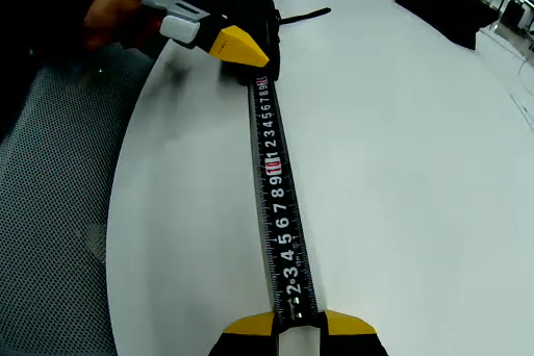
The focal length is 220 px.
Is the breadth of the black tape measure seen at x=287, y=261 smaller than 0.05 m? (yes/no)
Yes.

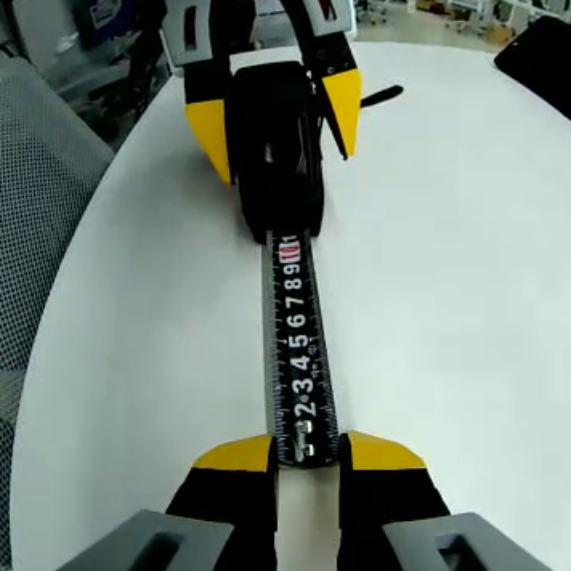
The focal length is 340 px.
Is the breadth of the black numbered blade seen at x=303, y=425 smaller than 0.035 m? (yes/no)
Yes.

